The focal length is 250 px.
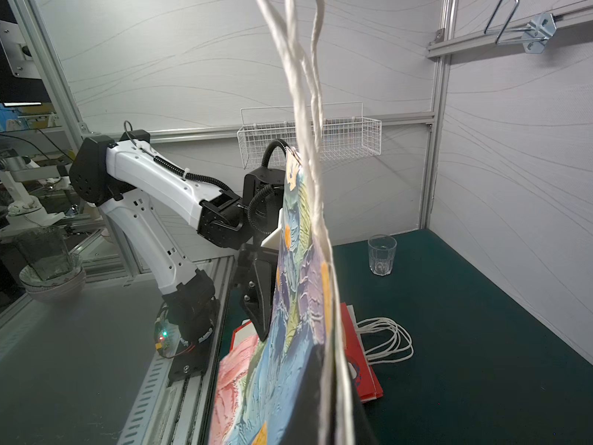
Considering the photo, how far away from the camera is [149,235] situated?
0.49 metres

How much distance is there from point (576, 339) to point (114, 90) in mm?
1192

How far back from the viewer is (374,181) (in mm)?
862

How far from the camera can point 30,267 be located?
738 millimetres

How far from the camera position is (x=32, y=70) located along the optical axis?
0.67 metres

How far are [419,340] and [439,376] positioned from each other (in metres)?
0.08

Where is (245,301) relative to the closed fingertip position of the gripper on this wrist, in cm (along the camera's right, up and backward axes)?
(-7.5, -4.7, -24.4)

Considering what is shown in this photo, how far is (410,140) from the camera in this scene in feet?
2.71

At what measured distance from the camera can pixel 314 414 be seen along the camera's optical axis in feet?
0.21

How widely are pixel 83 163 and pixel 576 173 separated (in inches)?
35.15

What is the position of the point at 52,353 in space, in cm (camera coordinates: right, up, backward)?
(-53.2, -26.9, -62.6)

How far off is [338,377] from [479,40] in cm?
76.9

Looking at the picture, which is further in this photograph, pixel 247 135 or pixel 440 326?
pixel 247 135

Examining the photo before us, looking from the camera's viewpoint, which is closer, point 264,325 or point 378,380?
point 264,325

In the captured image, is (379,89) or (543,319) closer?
(543,319)

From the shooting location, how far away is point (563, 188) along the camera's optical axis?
46.3 centimetres

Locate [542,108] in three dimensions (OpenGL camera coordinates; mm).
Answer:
(530, 229, -477)

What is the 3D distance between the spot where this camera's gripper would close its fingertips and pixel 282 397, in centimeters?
3.9

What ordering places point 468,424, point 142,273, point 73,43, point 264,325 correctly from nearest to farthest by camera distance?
point 264,325
point 468,424
point 73,43
point 142,273

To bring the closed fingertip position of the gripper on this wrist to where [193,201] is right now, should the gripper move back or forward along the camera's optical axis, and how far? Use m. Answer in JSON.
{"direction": "forward", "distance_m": 0.303}

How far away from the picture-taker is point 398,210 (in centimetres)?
91.2

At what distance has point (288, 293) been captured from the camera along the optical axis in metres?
0.14

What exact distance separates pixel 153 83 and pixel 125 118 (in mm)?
115

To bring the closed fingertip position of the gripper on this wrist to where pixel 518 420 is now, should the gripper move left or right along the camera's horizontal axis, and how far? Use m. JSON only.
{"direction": "right", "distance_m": 0.360}

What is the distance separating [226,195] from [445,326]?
21.79 inches

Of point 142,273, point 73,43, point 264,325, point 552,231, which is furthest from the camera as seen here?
point 142,273

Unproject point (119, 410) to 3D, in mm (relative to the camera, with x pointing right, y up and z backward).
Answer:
(-312, -312, -494)
